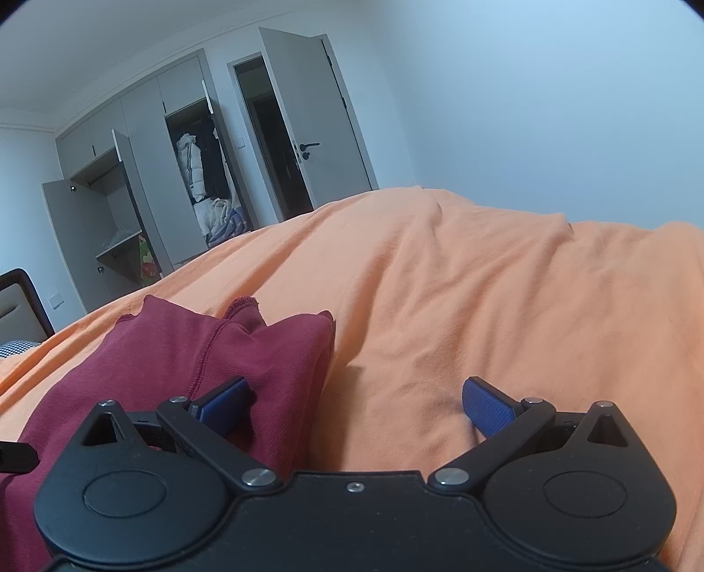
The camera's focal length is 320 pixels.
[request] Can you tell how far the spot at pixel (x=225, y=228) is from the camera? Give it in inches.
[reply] Maybe 102 in.
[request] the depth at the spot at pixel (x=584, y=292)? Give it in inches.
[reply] The camera is 6 in from the spot at pixel (x=584, y=292).
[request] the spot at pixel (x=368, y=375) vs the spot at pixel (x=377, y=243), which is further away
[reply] The spot at pixel (x=377, y=243) is farther.
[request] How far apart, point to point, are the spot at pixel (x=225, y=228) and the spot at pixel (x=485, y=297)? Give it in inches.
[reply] They're about 108 in apart.
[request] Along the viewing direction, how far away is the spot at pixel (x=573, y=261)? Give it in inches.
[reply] It's roughly 7 in from the lens.
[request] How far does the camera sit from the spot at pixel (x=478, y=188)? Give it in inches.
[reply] I'd estimate 73 in.
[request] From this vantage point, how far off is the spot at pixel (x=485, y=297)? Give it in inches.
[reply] It's about 7 in away.
